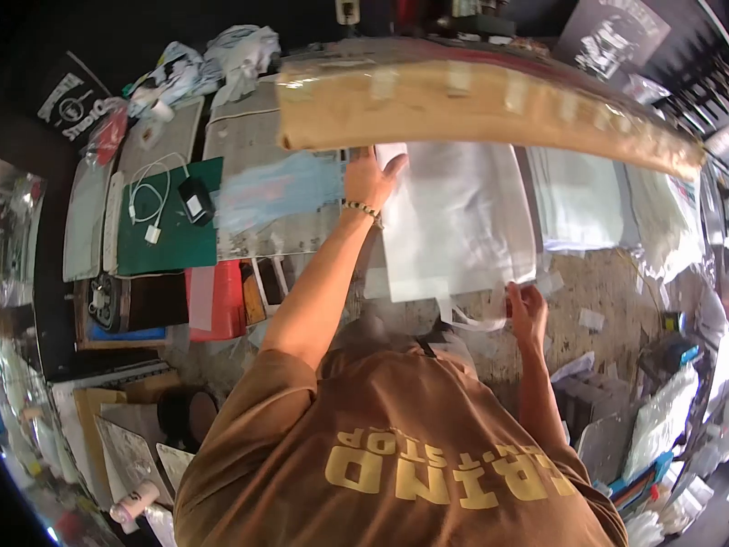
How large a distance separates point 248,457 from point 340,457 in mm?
77

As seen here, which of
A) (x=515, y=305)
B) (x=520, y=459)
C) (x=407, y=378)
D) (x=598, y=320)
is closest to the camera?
(x=520, y=459)

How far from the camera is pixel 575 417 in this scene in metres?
1.008

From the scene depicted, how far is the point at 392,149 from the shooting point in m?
0.491

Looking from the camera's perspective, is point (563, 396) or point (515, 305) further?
point (563, 396)

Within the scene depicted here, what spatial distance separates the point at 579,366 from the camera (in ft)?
4.065

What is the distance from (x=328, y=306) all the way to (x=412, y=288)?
18.0 centimetres

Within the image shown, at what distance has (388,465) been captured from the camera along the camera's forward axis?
0.189m

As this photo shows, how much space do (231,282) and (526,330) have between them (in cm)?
83.4

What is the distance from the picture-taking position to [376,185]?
42.6 cm

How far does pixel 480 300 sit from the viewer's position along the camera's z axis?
50.1 centimetres

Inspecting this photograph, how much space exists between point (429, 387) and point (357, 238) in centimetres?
24.1

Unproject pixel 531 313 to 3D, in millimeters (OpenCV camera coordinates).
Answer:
(285, 70, 417)

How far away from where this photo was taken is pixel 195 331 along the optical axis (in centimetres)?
82.8

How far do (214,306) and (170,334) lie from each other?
83.4 centimetres

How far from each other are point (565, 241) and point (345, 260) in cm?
59.4

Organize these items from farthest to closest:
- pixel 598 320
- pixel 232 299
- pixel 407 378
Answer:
pixel 598 320, pixel 232 299, pixel 407 378

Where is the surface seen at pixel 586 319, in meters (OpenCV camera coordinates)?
(1.290, 0.271, 1.248)

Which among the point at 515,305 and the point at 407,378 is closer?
the point at 407,378

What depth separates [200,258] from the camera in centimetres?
63.6

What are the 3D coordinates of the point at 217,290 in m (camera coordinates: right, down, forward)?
(-0.482, 0.054, 0.826)

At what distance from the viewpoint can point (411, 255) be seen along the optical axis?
50.1cm

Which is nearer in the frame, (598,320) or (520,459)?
(520,459)
